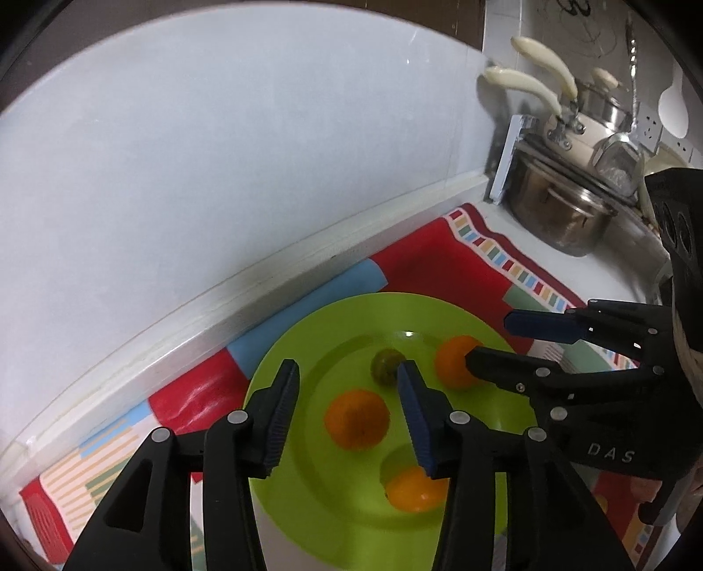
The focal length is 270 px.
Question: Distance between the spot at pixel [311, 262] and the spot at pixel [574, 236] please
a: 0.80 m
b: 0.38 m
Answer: b

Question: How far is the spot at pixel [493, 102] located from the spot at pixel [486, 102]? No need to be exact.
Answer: 0.03 m

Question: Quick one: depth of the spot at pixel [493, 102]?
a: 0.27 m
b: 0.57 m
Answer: a

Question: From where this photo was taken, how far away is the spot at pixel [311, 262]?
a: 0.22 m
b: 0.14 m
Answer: a

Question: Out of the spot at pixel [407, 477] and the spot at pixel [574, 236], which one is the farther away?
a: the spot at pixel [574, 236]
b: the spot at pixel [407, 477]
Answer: a

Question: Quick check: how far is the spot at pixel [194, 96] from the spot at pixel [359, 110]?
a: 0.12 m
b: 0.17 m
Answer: a

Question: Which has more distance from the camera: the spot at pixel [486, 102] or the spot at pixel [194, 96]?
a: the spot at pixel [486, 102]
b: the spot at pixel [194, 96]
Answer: a

